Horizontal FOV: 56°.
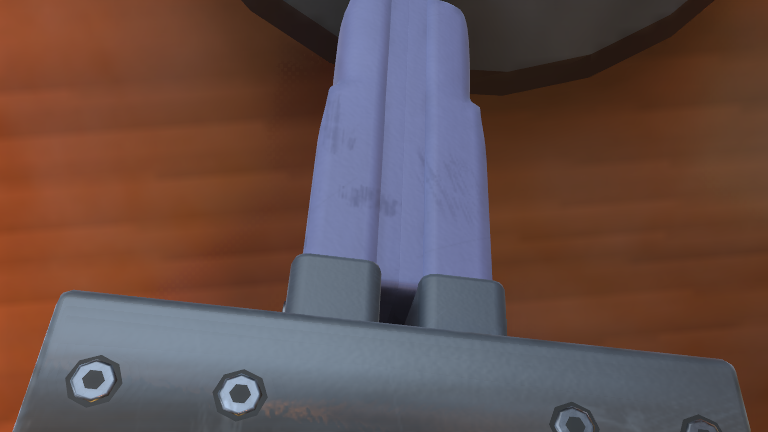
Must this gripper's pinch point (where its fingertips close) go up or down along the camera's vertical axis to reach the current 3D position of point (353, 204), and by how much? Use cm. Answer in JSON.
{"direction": "down", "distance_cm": 3.0}

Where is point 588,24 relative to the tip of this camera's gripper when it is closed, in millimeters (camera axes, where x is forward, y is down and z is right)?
(26, -8, 40)

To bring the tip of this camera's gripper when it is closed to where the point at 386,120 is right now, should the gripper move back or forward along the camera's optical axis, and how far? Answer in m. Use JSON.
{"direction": "back", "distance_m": 0.024}

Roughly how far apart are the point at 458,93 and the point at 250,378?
0.057 metres

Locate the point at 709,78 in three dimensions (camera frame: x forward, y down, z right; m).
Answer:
(0.186, -0.035, 0.083)

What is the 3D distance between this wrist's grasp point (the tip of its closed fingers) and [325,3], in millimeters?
29

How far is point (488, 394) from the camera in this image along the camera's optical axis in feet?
0.229

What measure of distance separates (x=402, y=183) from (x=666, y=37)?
0.093m

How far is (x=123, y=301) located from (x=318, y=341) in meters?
0.019

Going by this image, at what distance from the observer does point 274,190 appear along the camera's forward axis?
189 mm

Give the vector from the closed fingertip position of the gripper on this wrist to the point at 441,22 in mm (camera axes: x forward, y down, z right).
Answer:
(-11, 1, 6)

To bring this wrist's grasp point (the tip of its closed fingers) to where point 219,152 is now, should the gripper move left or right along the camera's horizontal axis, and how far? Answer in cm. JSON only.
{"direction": "left", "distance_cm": 4.5}

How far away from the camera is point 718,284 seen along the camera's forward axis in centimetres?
20.4

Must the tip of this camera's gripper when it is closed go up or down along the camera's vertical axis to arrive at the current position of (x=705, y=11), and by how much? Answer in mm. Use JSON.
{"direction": "up", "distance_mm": 19}

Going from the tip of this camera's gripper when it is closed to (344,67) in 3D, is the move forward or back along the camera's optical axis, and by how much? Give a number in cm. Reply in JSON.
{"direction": "back", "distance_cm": 1.8}

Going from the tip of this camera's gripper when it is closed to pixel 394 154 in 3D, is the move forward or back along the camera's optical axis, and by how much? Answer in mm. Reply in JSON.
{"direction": "back", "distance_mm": 27}

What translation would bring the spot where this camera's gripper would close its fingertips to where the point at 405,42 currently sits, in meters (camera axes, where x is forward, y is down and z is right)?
(-0.014, 0.005, 0.000)

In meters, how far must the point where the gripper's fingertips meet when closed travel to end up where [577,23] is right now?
0.046

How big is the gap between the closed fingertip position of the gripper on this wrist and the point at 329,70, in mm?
56

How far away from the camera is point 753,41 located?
0.601ft
